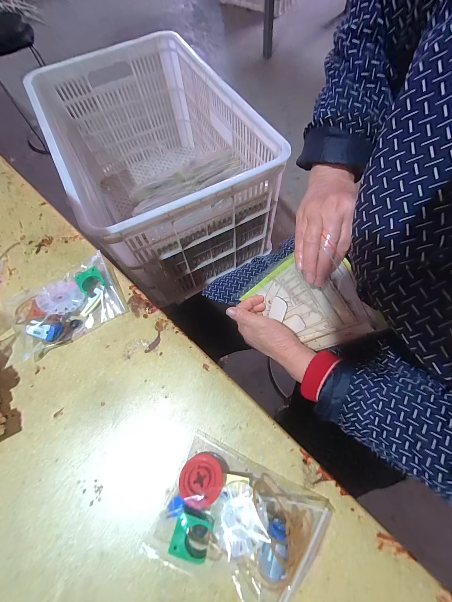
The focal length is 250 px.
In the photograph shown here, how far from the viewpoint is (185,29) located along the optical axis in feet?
6.390

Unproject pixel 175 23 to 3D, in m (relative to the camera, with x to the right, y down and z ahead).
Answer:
(-0.378, -2.130, 1.948)

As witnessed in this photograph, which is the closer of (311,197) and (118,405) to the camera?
(118,405)

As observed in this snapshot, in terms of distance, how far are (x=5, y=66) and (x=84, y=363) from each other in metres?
1.748

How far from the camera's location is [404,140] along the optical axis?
0.183 meters

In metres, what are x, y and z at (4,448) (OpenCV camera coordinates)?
(-0.186, 0.124, 0.217)

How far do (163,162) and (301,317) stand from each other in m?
0.853

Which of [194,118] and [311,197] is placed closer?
[311,197]

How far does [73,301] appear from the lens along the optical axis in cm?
25.5

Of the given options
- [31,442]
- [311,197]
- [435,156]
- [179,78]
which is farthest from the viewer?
[179,78]

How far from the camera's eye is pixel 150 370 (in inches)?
9.18

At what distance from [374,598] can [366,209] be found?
281 millimetres

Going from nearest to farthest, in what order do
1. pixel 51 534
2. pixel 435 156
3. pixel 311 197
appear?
pixel 435 156 → pixel 51 534 → pixel 311 197

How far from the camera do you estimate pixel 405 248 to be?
174 millimetres

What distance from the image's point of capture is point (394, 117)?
0.620 feet

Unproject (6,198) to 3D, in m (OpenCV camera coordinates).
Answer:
(-0.280, -0.131, 0.333)

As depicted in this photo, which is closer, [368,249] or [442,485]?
[368,249]

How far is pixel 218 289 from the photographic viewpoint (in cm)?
47.8

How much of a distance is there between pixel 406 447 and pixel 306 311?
0.189 metres

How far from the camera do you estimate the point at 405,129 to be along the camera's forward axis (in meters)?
0.184

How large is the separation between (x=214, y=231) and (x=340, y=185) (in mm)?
313

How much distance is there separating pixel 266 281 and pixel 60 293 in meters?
0.276

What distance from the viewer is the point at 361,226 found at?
0.681 ft
